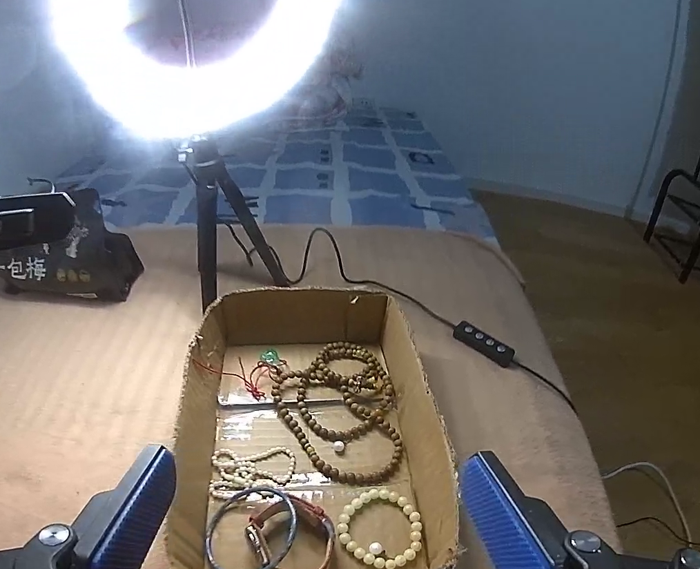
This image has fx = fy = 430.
**From this vantage point, how far off is the black tripod @ (x=208, y=214)? Tell me briefly.**
Around 40.7 cm.

**Range to the point at (x=633, y=278)? Tell me briefly.**
The depth is 130.1 cm.

**Estimate how far from the lens the shallow cardboard box @ (x=433, y=407) is. Tell me briefly.**
Somewhere near 29.2 cm.

**Not the pixel distance, the real one: how far is the black tripod @ (x=208, y=214) from the shallow cardboard box @ (x=433, y=407)? Tell me briefly.**
Close to 28.1 cm.

